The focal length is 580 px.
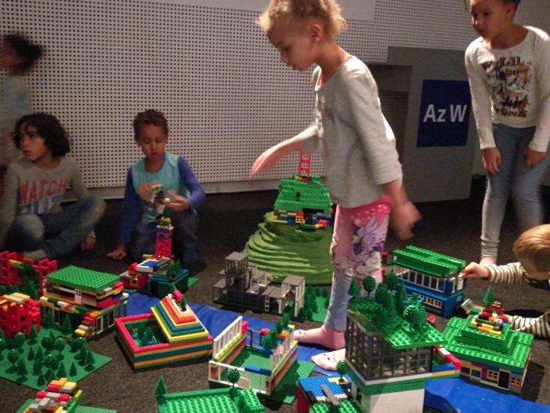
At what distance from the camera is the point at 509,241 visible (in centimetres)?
415

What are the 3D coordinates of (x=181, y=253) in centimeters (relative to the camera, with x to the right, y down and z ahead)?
(-57, 28, 351)

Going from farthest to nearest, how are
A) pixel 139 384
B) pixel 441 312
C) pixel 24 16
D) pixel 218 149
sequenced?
1. pixel 218 149
2. pixel 24 16
3. pixel 441 312
4. pixel 139 384

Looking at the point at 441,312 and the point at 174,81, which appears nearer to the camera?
the point at 441,312

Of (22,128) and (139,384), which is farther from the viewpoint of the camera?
(22,128)

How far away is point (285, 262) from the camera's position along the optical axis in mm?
3186

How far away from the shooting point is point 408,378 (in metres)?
1.75

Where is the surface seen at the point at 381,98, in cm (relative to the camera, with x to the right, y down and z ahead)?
(101, -103, 553)

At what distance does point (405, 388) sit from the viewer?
1.75 metres

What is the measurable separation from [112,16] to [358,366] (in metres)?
3.65

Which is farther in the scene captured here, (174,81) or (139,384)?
(174,81)

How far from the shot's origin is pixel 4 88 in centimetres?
410

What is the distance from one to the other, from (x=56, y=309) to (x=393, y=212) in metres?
1.55

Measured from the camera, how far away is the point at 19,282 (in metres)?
2.81

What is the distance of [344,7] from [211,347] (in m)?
3.84

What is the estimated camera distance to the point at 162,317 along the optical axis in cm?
241

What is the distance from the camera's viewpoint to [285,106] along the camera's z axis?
210 inches

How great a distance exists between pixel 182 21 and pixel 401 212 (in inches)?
135

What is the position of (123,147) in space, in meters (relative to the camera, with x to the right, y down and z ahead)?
(-1.26, -0.49, 4.72)

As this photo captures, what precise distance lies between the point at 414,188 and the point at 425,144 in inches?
15.5

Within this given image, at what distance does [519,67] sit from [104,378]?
2.42m

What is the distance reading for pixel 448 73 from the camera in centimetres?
501

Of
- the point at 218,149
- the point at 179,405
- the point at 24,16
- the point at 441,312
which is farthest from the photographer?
the point at 218,149
